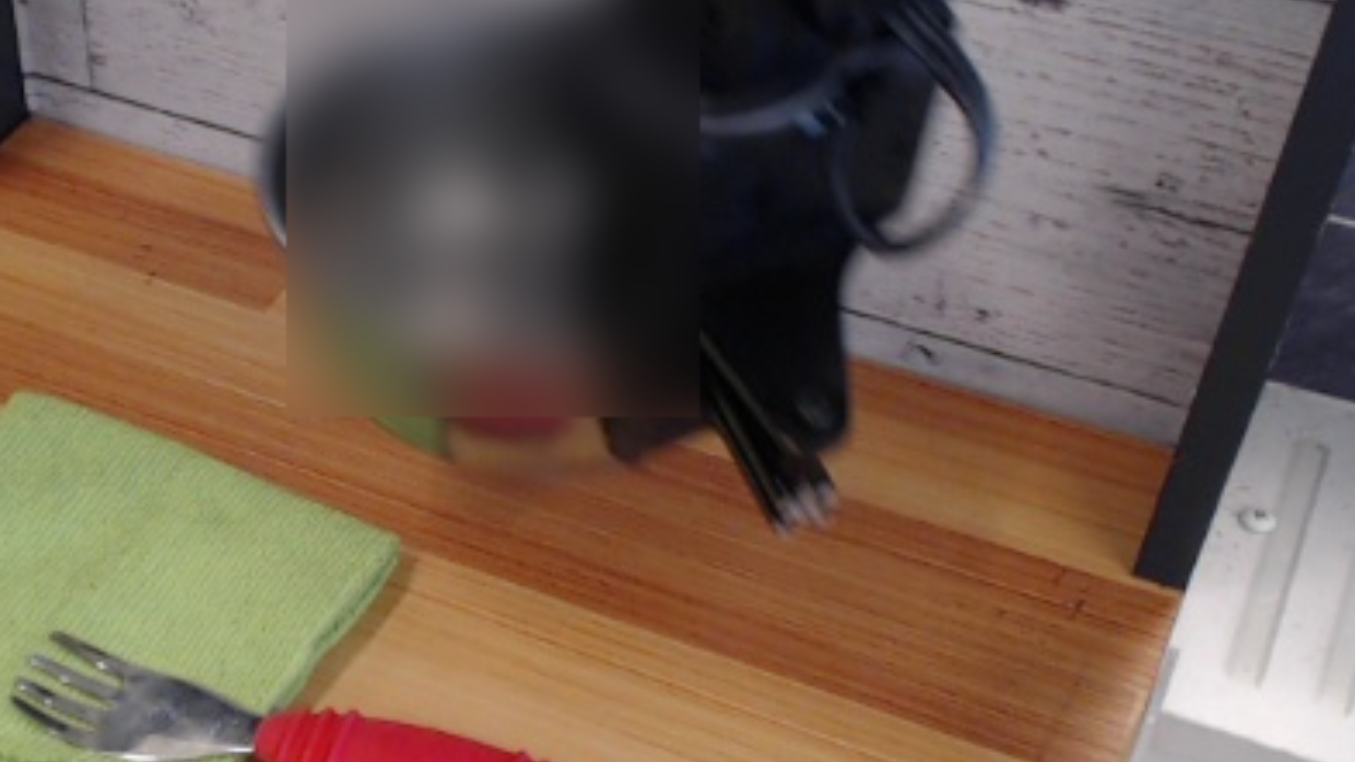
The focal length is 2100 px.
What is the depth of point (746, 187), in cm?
33.5
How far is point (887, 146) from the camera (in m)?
0.340
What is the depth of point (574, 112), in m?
0.391
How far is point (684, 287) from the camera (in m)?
0.351
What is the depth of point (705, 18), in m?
0.301
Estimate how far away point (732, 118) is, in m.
0.310
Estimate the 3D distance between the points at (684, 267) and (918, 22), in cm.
5.5
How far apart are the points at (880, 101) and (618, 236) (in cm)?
5.1
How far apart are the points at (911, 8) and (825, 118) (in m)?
0.024
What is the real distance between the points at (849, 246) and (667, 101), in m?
0.057
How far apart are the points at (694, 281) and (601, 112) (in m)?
0.039
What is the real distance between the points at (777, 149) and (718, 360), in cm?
3.7
